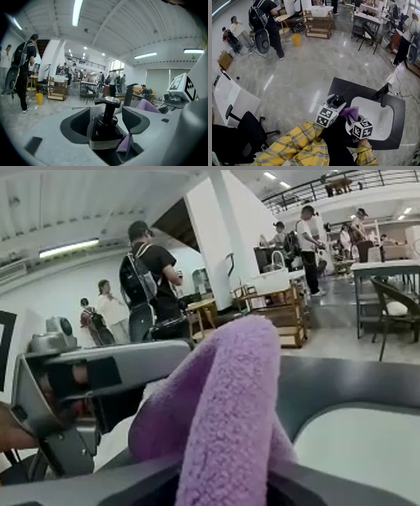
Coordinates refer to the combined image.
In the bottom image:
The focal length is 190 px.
Query: In three-dimensional space, how far apart are the spot at [299, 307] and the spot at [312, 393] in centimetres? Roughly is fine. Don't use digits.
Result: two hundred seven centimetres
Query: i need the depth for the spot at [299, 307]
Report lengths in centimetres. Roughly is fine. Don't use digits.
Result: two hundred three centimetres
Query: Give me the range from the camera to the spot at [196, 297]. Report lengths in centimetres. Roughly is fine. Don't use digits.
Result: three hundred sixty-one centimetres
Query: What depth does the camera see the spot at [312, 393] at in centimetres? Roughly is fine. Don't use digits.
Result: twenty-one centimetres
